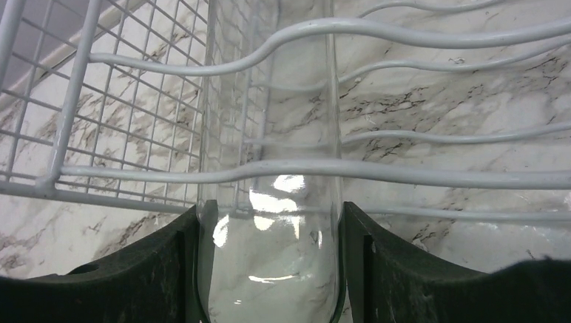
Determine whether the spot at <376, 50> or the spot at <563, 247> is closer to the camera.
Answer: The spot at <563, 247>
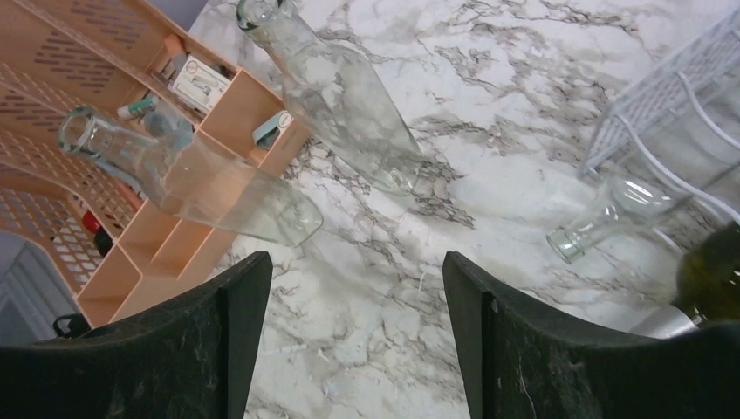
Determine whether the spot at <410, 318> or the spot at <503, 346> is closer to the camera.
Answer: The spot at <503, 346>
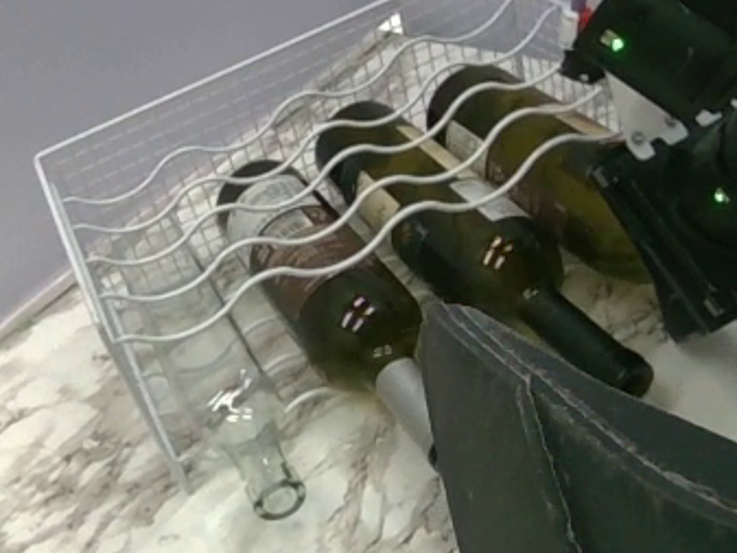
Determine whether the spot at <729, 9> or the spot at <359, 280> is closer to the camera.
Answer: The spot at <729, 9>
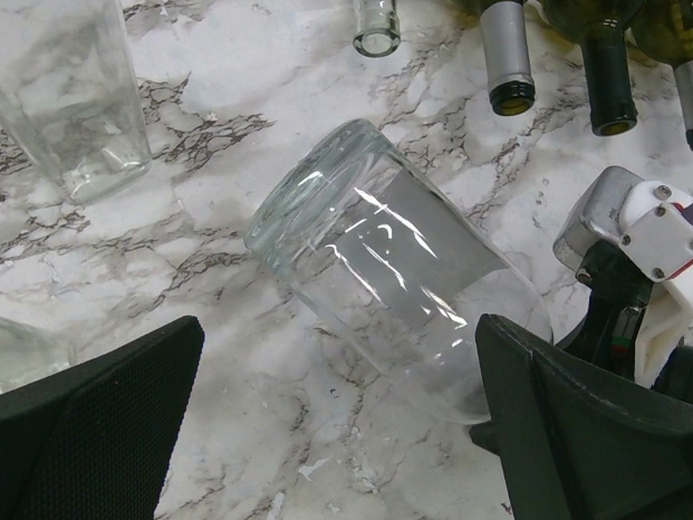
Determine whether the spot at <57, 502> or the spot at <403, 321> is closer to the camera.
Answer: The spot at <57, 502>
